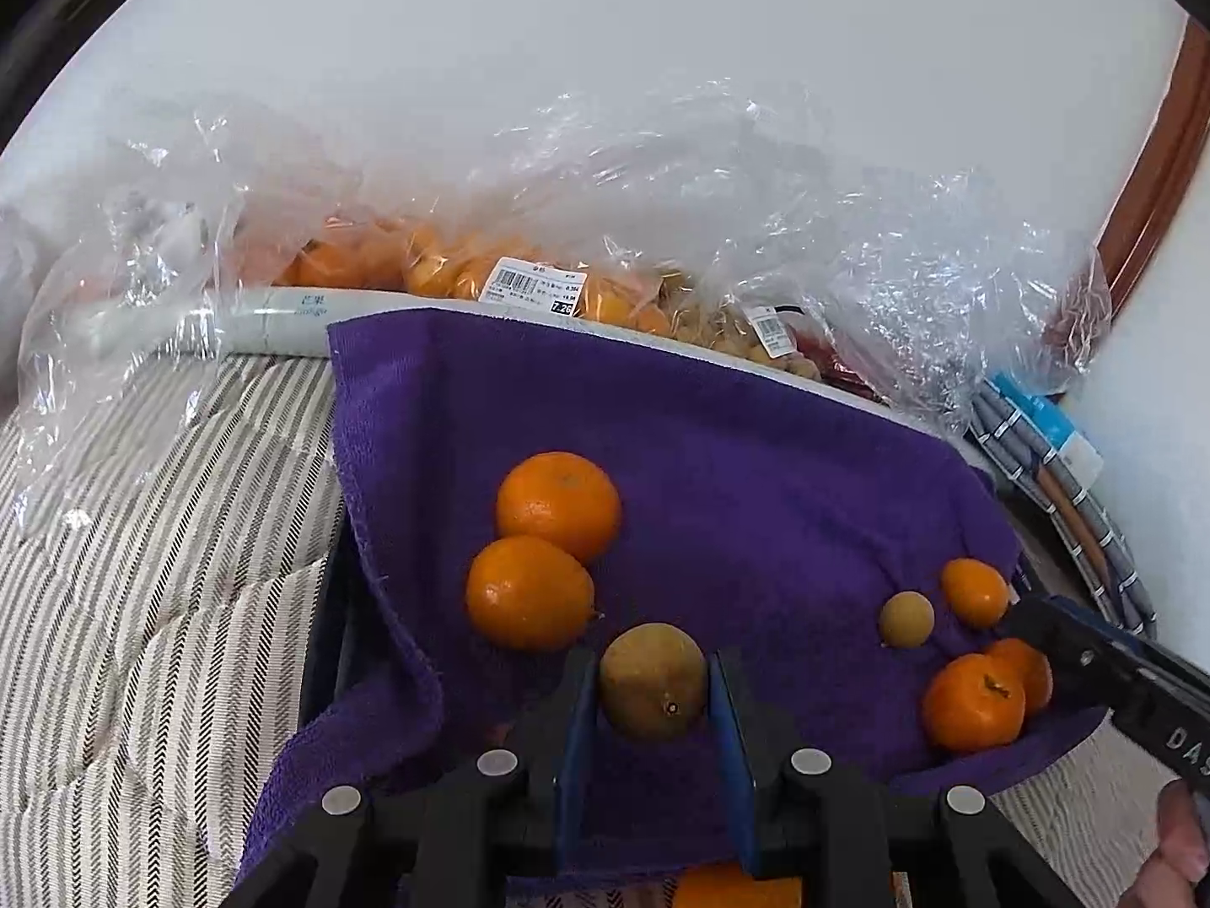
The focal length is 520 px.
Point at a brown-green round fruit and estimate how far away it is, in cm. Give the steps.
Location: (652, 678)
Endpoints: (653, 623), (653, 740)
Apparent span = 740 - 623 = 117 px
Physical span ≈ 2.7 cm
Distance from the camera = focal length × physical span / apparent span = 520 × 2.7 / 117 = 12.0 cm
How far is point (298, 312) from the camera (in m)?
0.185
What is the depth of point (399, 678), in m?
0.109
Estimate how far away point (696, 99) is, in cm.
26.7
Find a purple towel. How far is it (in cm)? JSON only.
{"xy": [744, 486], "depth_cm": 23.9}
